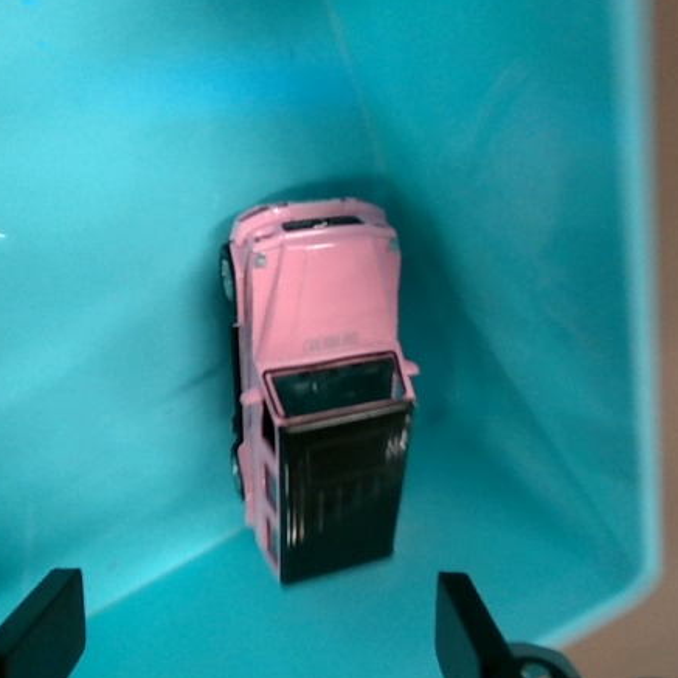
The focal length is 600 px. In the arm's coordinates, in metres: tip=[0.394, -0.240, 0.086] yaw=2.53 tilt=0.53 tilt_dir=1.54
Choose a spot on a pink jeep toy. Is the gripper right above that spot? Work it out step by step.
Pink jeep toy: at (325, 396)
Going straight down, the gripper lands at: (205, 403)
Error right in the image ≈ 0.032 m
Error up in the image ≈ 0.027 m
Image right, in the arm's axes = (cos(yaw), sin(yaw)) = (cos(2.53), sin(2.53)) = (-0.819, 0.574)
Image up, in the arm's axes = (-sin(yaw), cos(yaw)) = (-0.574, -0.819)
Move = error right * image right + error up * image up = 0.032 * (-0.819, 0.574) + 0.027 * (-0.574, -0.819) = (-0.042, -0.004) m
Target = tip + move = (0.394, -0.240) + (-0.042, -0.004) = (0.352, -0.244) m
Length of the move = sqrt((-0.042)^2 + (-0.004)^2) = 0.042 m
Lined up (within 0.02 m)? 0.042 >= 0.02, so no
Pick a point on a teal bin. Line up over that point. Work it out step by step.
Teal bin: at (34, 163)
Going straight down, the gripper lands at: (205, 403)
Error right in the image ≈ -0.042 m
Error up in the image ≈ 0.096 m
Image right, in the arm's axes = (cos(yaw), sin(yaw)) = (cos(2.53), sin(2.53)) = (-0.819, 0.574)
Image up, in the arm's axes = (-sin(yaw), cos(yaw)) = (-0.574, -0.819)
Move = error right * image right + error up * image up = -0.042 * (-0.819, 0.574) + 0.096 * (-0.574, -0.819) = (-0.021, -0.103) m
Target = tip + move = (0.394, -0.240) + (-0.021, -0.103) = (0.373, -0.343) m
Length of the move = sqrt((-0.021)^2 + (-0.103)^2) = 0.105 m
Lined up to begin with (within 0.02 m)? 0.105 >= 0.02, so no
